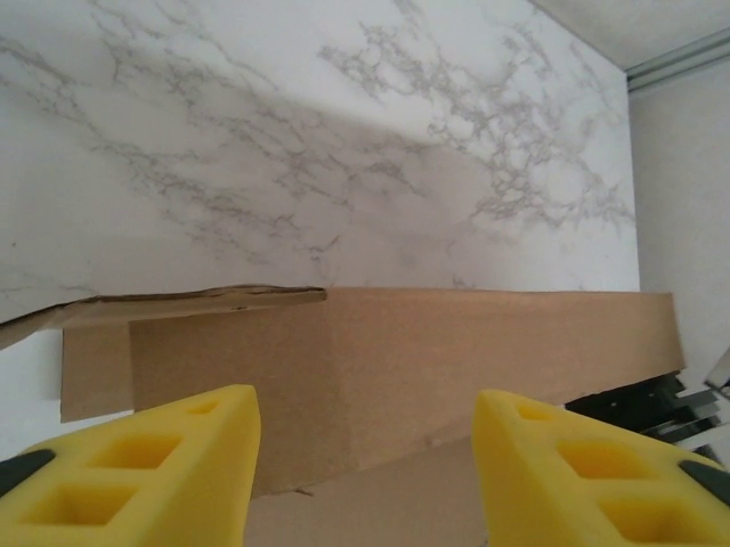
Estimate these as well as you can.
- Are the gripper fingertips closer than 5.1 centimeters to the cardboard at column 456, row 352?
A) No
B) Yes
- A) No
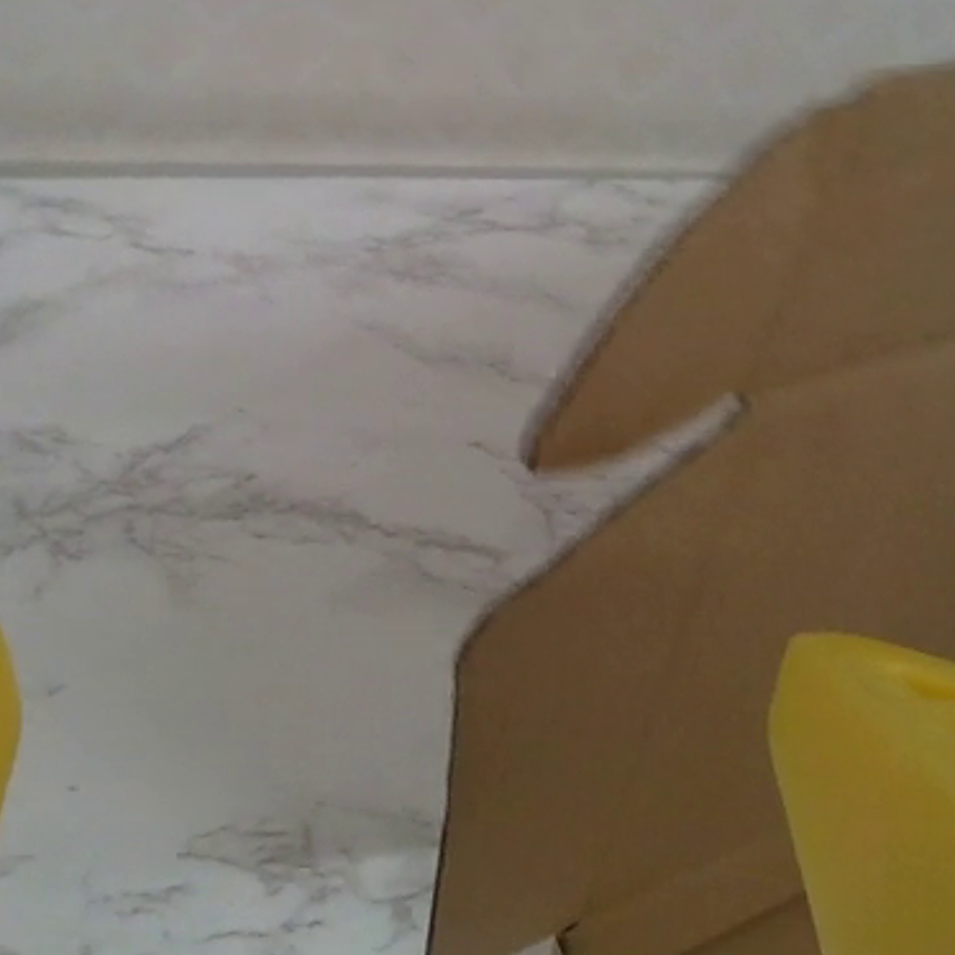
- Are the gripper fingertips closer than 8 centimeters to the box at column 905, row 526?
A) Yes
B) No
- B) No
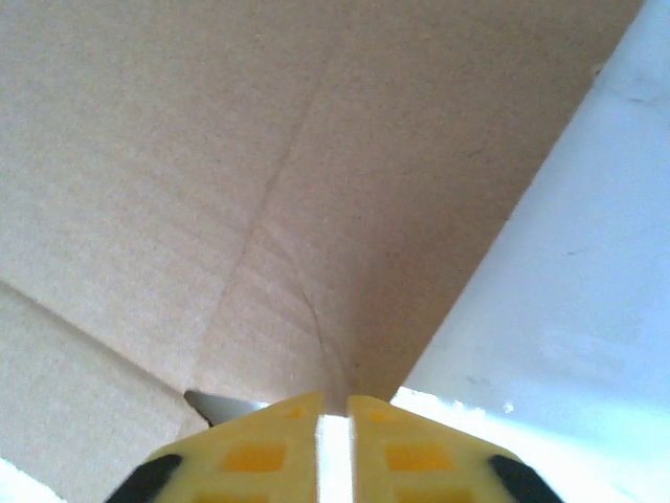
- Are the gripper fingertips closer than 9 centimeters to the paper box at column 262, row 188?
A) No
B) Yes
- B) Yes
